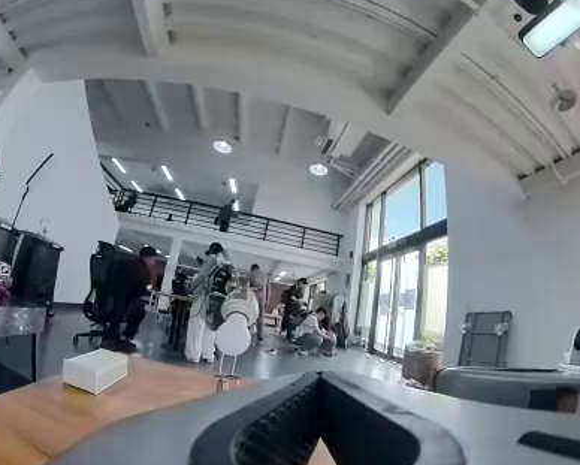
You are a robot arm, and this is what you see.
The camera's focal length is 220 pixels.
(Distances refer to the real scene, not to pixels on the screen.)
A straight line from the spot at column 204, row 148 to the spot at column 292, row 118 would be 312 cm long.
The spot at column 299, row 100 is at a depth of 163 cm.
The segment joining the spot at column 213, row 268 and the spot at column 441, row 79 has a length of 295 cm.
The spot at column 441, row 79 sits 136 cm from the camera.
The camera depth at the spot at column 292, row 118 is 620 cm.
